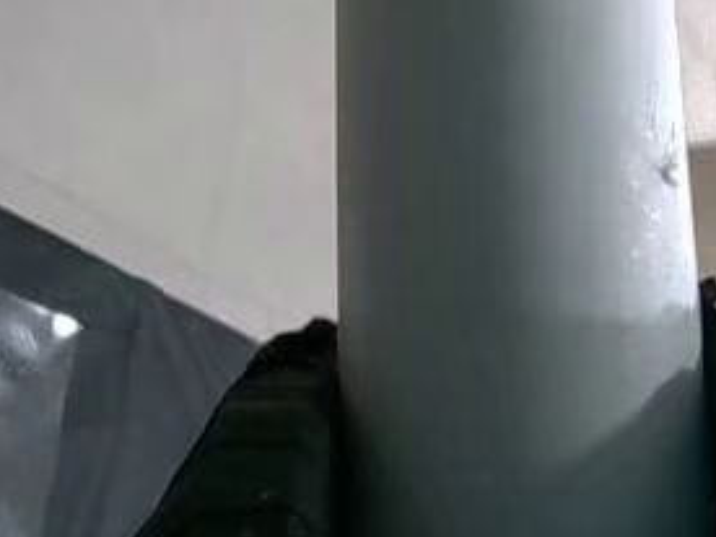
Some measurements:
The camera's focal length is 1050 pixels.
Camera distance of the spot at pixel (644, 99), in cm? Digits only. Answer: 8.4
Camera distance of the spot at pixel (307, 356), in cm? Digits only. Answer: 9.6
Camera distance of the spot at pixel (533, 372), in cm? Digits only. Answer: 7.5
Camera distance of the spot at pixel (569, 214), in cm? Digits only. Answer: 7.9
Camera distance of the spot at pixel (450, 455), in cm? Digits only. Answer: 7.6
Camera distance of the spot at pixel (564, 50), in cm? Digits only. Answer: 8.1
